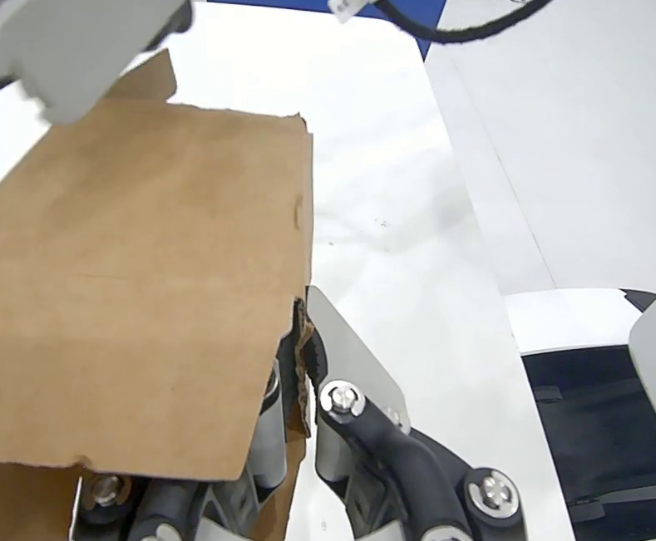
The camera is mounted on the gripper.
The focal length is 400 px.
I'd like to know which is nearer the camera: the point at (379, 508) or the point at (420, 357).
point at (379, 508)

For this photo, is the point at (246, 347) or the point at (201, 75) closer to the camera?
point at (246, 347)

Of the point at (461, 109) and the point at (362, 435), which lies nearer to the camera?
point at (362, 435)

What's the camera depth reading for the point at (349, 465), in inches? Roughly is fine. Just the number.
3

